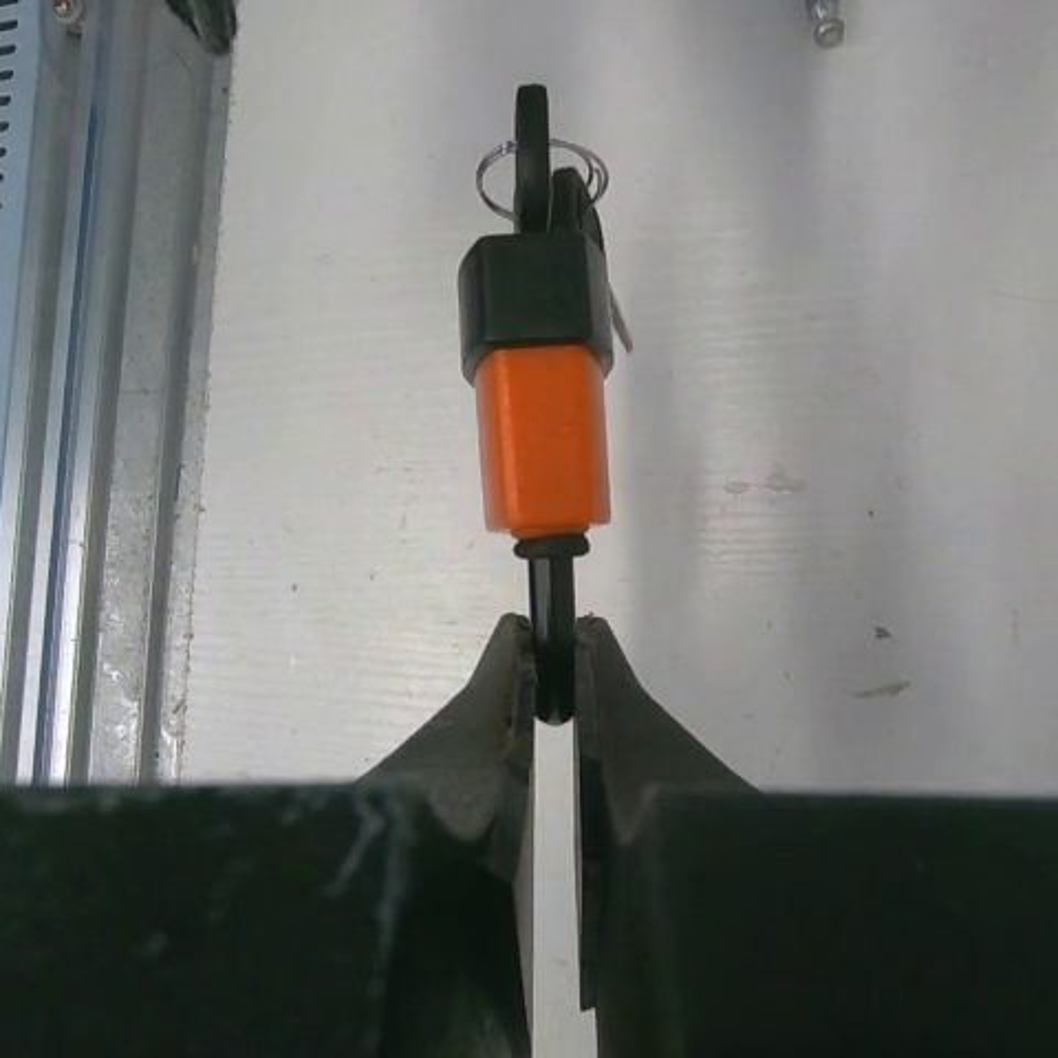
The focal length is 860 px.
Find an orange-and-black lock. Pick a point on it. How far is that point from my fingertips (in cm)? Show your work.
Where the fingertips would meet: pixel (559, 637), depth ≈ 14.9 cm
Orange-and-black lock: pixel (532, 285), depth ≈ 11.9 cm
Ahead = object depth - fingertip depth = 11.9 - 14.9 = -3.0 cm
Right of the fingertips ≈ -0.3 cm
Down from the fingertips ≈ -5.2 cm
Total distance = sqrt(ahead^2 + right^2 + down^2) = sqrt((-3.0)^2 + (-0.3)^2 + (-5.2)^2) = 6.0 cm
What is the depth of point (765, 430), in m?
0.263
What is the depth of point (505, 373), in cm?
11.9
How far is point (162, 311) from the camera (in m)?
0.321
